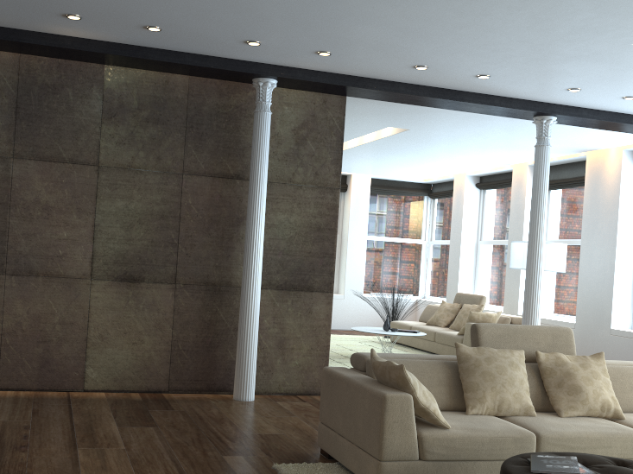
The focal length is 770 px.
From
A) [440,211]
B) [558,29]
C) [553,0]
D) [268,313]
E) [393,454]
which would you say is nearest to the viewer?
[393,454]

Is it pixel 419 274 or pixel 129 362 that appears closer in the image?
pixel 129 362

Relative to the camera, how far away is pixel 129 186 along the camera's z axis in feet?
22.2

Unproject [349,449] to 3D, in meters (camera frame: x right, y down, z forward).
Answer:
(0.20, 1.28, 4.61)

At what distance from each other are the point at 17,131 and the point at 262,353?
2956mm

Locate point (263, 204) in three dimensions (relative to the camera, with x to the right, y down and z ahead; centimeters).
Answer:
(-48, -29, 689)

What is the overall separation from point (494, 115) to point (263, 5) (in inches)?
138

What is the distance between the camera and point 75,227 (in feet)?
21.7

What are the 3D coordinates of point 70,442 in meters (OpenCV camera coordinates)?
(-1.61, 1.35, 4.89)

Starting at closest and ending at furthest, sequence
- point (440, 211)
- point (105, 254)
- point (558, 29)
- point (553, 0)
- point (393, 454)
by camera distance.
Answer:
point (393, 454), point (553, 0), point (558, 29), point (105, 254), point (440, 211)

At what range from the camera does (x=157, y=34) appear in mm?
6014

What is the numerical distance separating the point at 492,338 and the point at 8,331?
4.01 m

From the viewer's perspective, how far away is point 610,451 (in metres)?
4.72

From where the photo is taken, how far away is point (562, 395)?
5.10 metres

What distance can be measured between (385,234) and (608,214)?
5.64 meters

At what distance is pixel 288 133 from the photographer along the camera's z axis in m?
7.27

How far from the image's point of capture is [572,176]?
455 inches

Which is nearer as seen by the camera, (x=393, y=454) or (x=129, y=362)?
(x=393, y=454)

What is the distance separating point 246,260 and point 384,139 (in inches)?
167

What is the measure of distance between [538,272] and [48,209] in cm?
476

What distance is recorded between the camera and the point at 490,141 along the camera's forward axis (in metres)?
10.1

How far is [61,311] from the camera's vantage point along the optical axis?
6559 mm

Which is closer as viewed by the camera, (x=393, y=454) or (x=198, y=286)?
(x=393, y=454)
